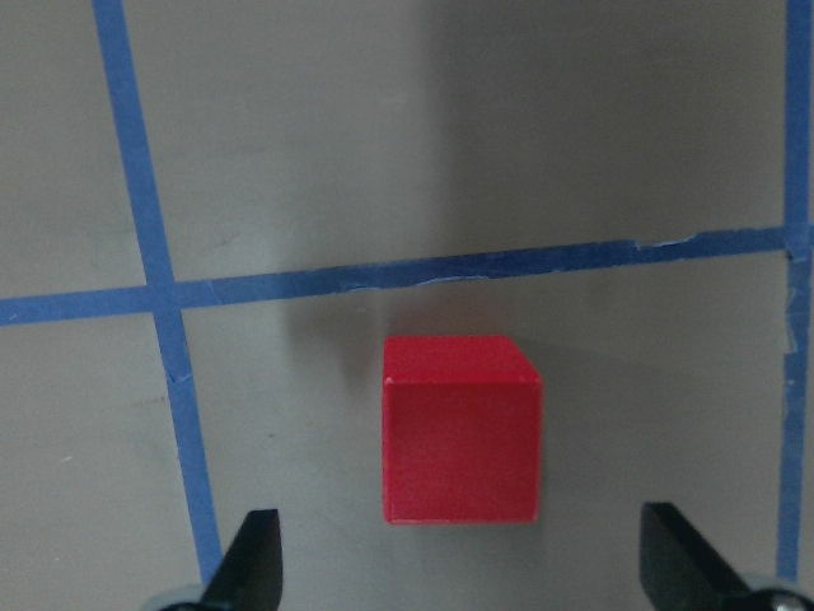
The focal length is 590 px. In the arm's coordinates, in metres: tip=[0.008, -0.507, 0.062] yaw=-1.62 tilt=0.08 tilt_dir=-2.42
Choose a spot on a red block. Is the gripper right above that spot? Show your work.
Red block: at (462, 397)
Spot straight below the gripper: (447, 484)
Offset right in the picture ≈ 0.005 m
Offset up in the picture ≈ 0.028 m
Picture right, in the arm's axes = (cos(yaw), sin(yaw)) = (cos(-1.62), sin(-1.62)) = (-0.049, -0.999)
Picture up, in the arm's axes = (-sin(yaw), cos(yaw)) = (0.999, -0.049)
Move = offset right × picture right + offset up × picture up = 0.005 × (-0.049, -0.999) + 0.028 × (0.999, -0.049) = (0.028, -0.006) m
Target = tip + move = (0.008, -0.507) + (0.028, -0.006) = (0.036, -0.513) m
Distance to move = √(0.028² + (-0.006)²) = 0.029 m
Lined up (within 0.02 m)? 0.029 ≥ 0.02, so no
